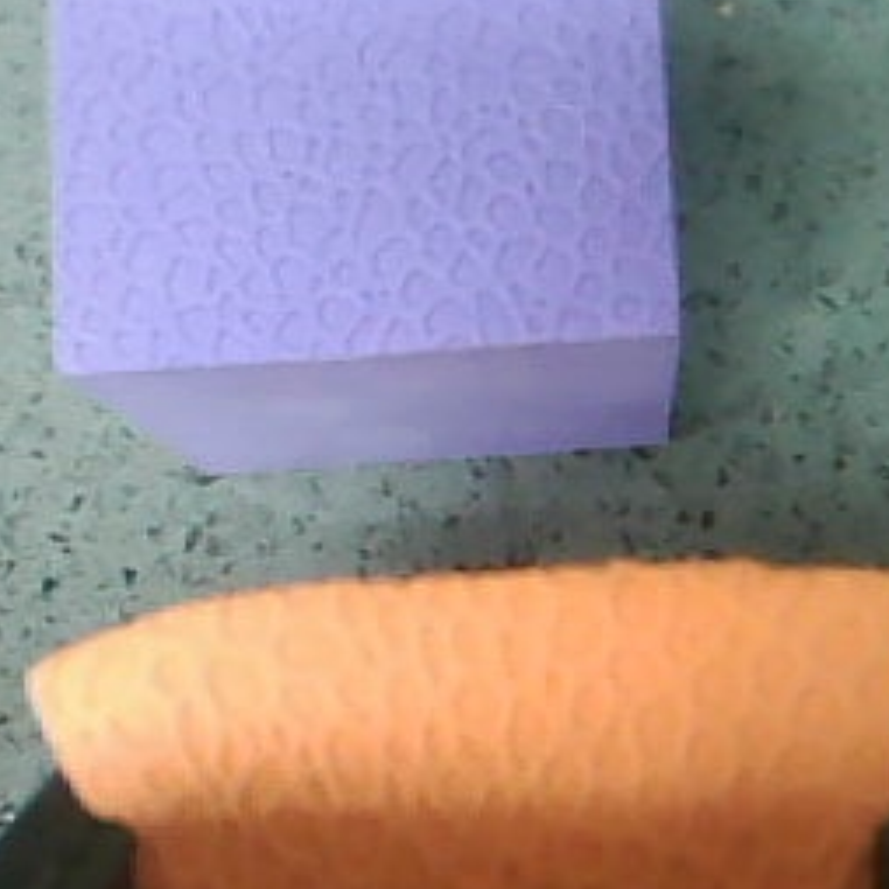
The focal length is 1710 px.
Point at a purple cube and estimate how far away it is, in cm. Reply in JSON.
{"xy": [369, 215], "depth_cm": 16.5}
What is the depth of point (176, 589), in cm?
22.0
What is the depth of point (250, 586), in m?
0.220
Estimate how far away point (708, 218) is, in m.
0.222
